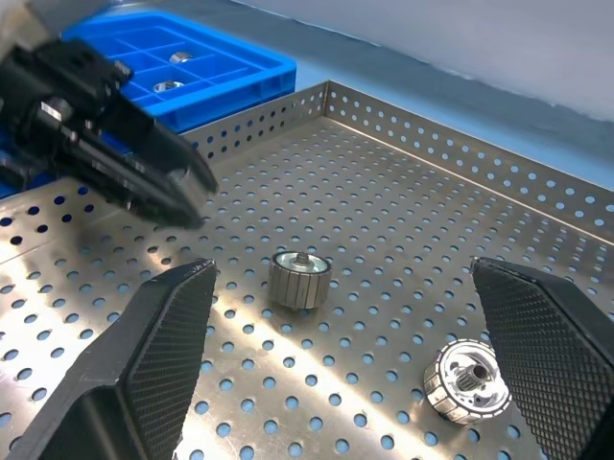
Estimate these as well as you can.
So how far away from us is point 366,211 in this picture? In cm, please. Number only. 32.4
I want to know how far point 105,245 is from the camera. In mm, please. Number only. 262
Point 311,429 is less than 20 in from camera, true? Yes
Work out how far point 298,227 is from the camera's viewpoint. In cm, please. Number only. 30.0
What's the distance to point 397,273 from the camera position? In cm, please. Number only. 27.2
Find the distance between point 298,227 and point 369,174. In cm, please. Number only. 10.9
